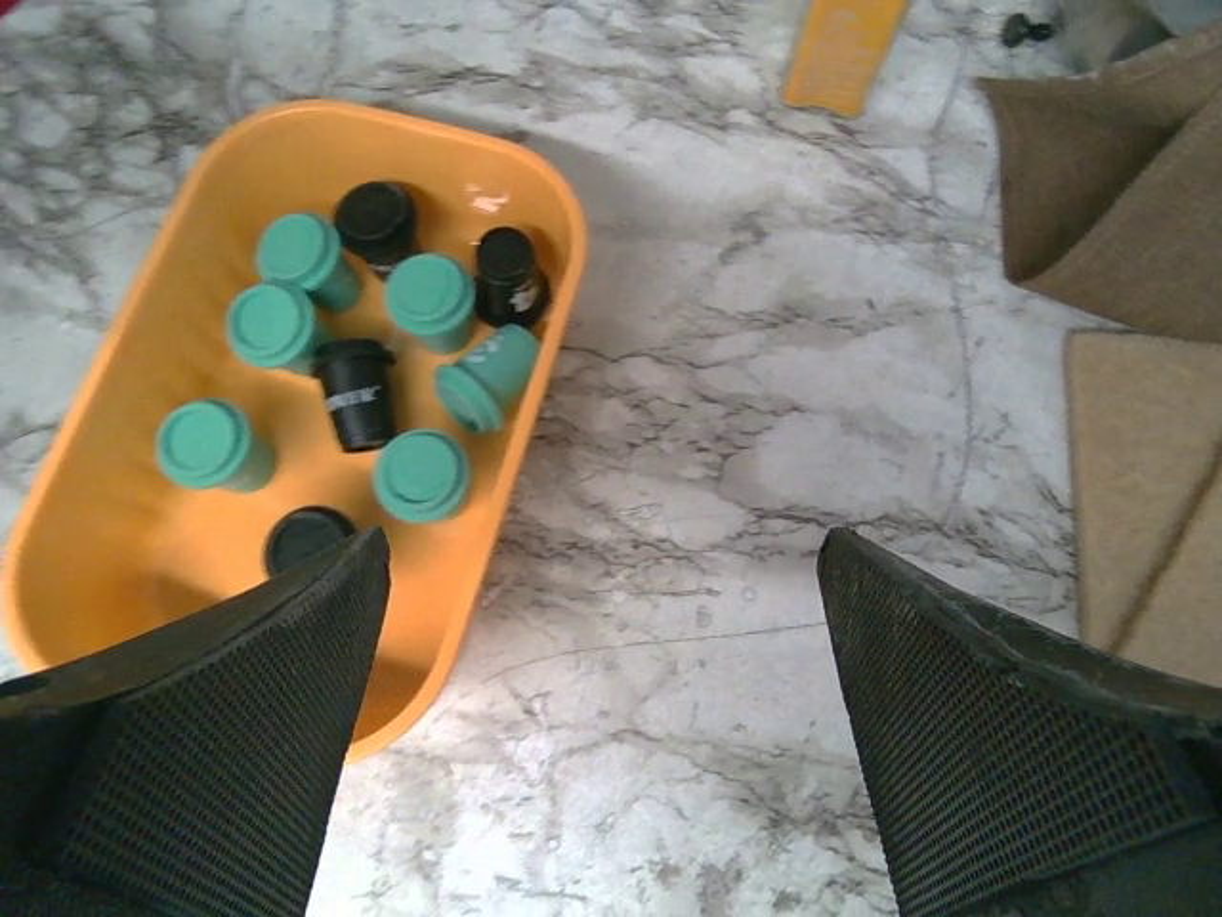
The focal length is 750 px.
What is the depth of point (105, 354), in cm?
27.6
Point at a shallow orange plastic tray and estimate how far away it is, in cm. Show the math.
Location: (121, 553)
Endpoints: (101, 350), (512, 484)
Span in the image = √((512 − 101)² + (484 − 350)²) = 432 px
Real span ≈ 16.3 cm
Distance = focal length × real span ÷ span in the image = 750 × 16.3 ÷ 432 = 28.3 cm
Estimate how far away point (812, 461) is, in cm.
33.3
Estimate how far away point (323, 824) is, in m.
0.115
